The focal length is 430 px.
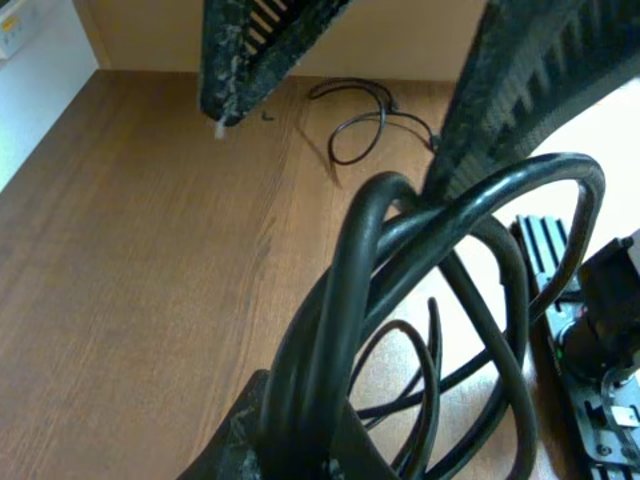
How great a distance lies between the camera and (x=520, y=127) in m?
0.09

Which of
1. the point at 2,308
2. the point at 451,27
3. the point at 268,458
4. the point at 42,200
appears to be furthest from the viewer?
the point at 451,27

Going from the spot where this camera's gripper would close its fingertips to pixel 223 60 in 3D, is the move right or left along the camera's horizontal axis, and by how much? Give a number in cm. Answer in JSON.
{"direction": "left", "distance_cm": 2.4}

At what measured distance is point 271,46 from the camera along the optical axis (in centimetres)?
14.0

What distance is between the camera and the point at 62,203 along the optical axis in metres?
0.61

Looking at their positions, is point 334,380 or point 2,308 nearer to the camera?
point 334,380

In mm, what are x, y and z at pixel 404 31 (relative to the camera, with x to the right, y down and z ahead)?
(145, -361, 753)

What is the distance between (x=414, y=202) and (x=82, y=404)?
470 mm

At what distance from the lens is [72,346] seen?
1.551ft

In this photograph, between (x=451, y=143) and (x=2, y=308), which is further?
(x=2, y=308)

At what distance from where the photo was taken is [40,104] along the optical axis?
0.70m

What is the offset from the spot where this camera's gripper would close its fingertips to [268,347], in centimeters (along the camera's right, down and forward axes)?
(-5.2, 8.4, 38.1)

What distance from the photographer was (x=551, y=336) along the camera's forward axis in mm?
460

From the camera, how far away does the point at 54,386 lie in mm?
444

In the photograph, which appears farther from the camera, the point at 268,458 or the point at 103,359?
the point at 103,359

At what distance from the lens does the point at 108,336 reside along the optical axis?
0.48 m

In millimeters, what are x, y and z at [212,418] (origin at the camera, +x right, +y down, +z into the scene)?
(-108, 178, 426)

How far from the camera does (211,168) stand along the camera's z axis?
66.2 cm

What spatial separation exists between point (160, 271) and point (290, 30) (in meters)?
0.45

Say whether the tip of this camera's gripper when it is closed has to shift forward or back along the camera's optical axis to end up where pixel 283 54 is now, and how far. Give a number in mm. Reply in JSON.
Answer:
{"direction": "forward", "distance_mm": 50}

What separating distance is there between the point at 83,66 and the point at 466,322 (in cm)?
81.7

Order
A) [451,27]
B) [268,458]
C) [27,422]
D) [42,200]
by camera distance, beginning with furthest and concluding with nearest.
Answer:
1. [451,27]
2. [42,200]
3. [27,422]
4. [268,458]

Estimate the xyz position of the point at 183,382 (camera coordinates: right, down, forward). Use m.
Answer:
(-0.145, 0.150, 0.449)

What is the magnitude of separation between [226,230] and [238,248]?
0.124 ft

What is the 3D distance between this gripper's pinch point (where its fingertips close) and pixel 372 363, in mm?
389

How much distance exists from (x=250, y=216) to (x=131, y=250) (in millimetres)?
163

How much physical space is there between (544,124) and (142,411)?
17.81 inches
